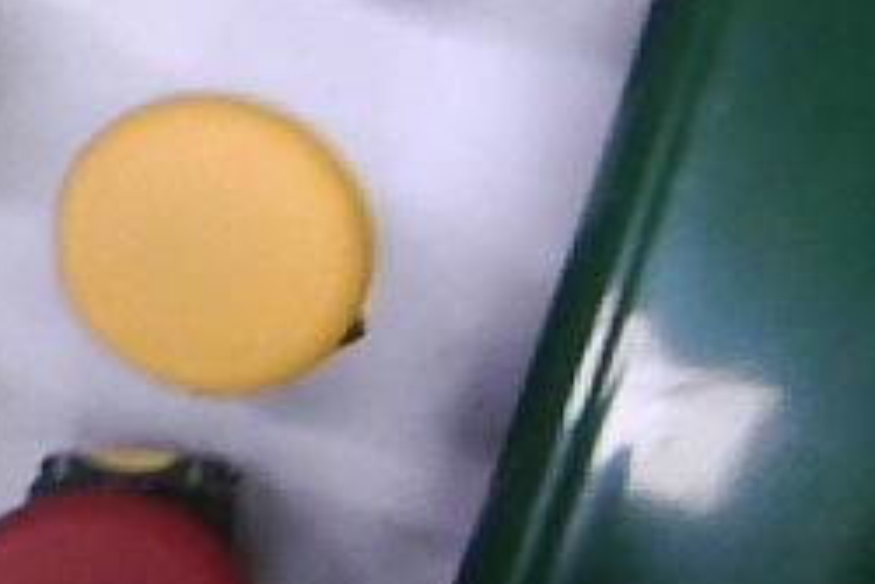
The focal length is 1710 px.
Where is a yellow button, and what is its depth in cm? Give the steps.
Position in the image: (211, 215)
Edges: (57, 243), (369, 243)
Span in pixels = 369 − 57 = 312 px
Actual span ≈ 3.7 cm
Distance = focal length × actual span ÷ span in pixels = 1710 × 3.7 ÷ 312 = 20.3 cm
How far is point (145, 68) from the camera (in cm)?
28.1
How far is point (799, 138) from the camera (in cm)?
23.1
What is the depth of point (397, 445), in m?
0.291
